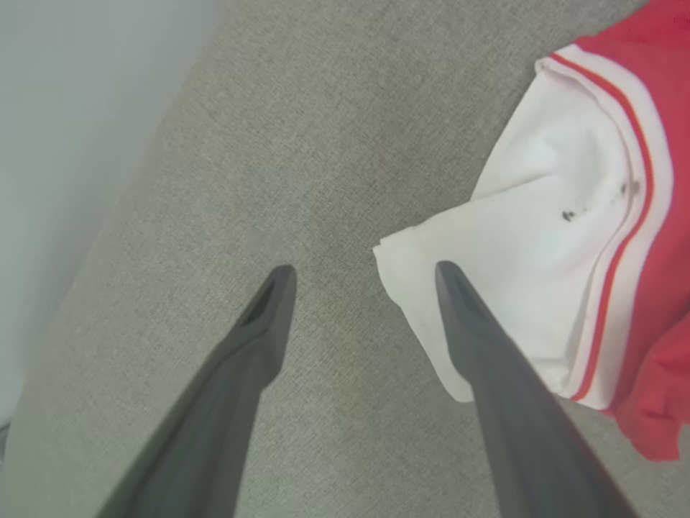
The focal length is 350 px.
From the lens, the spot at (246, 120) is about 205 mm away.
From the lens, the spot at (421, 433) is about 183 mm away.
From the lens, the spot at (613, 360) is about 141 mm away.
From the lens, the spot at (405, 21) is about 169 mm away.
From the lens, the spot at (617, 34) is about 133 mm away.
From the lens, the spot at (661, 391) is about 112 mm away.
